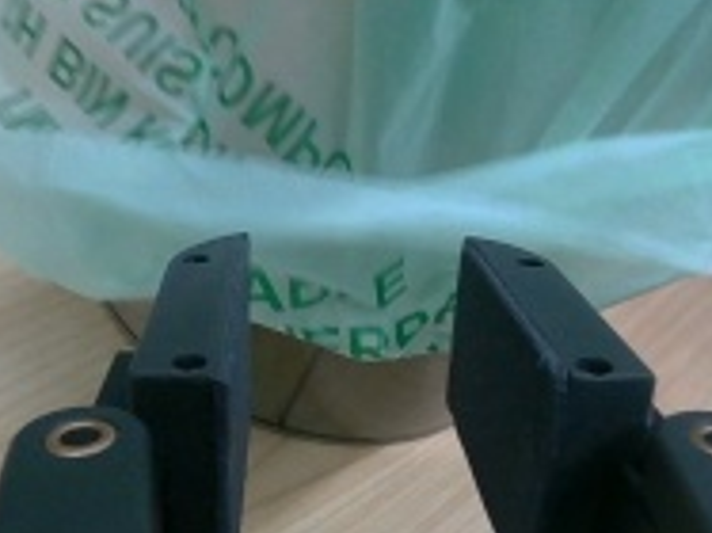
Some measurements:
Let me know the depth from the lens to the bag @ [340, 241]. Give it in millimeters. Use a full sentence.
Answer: The range from the camera to the bag @ [340, 241] is 119 millimeters.
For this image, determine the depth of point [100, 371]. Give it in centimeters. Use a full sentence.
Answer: The depth of point [100, 371] is 21.1 centimeters.
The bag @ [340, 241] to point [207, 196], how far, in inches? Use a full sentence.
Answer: Measured point to point, the bag @ [340, 241] and point [207, 196] are 0.8 inches apart.
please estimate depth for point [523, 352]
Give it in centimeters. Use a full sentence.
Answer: Measured from the camera, point [523, 352] is 8.4 centimeters away.
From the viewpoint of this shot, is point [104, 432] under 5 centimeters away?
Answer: nope
